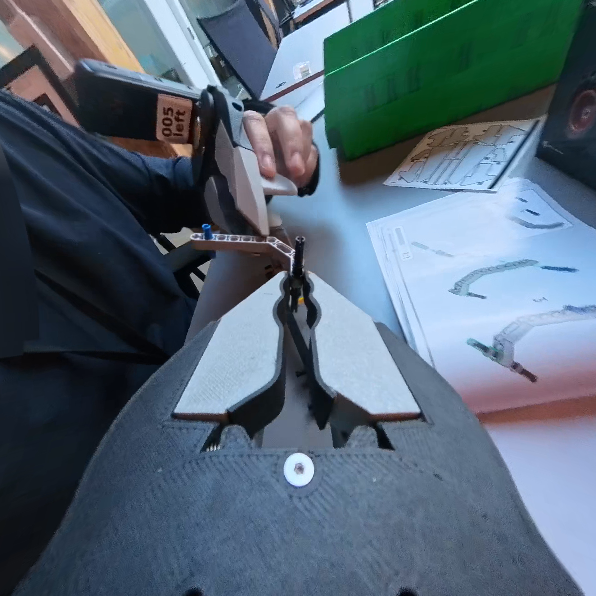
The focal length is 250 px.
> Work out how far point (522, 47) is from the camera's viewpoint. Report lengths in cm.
Estimated at 24.7 cm.
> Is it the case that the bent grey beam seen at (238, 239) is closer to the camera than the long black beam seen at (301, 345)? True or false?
True
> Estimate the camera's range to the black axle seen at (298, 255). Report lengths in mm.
About 132 mm.
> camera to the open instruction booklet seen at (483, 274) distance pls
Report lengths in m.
Looks like 0.172 m.
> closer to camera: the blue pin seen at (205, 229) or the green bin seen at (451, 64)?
Should be the blue pin.
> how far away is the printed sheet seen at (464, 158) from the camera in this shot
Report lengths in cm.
Estimated at 26.2 cm.
